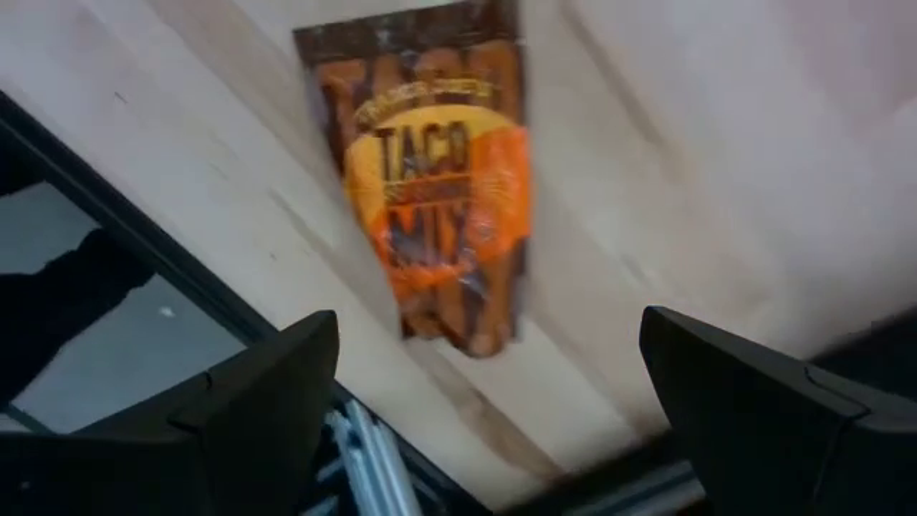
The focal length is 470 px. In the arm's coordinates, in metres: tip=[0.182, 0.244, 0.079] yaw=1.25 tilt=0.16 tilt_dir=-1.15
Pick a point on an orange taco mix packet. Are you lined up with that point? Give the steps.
Orange taco mix packet: at (437, 230)
Where the gripper would land: (507, 220)
Offset right in the image ≈ -0.024 m
Offset up in the image ≈ -0.003 m
Image right, in the arm's axes = (cos(yaw), sin(yaw)) = (cos(1.25), sin(1.25)) = (0.315, 0.949)
Image up, in the arm's axes = (-sin(yaw), cos(yaw)) = (-0.949, 0.315)
Move = offset right × image right + offset up × image up = -0.024 × (0.315, 0.949) + (-0.003) × (-0.949, 0.315) = (-0.005, -0.024) m
Target = tip + move = (0.182, 0.244) + (-0.005, -0.024) = (0.177, 0.220) m
Distance to move = √((-0.005)² + (-0.024)²) = 0.025 m
Lined up (within 0.02 m)? 0.025 ≥ 0.02, so no
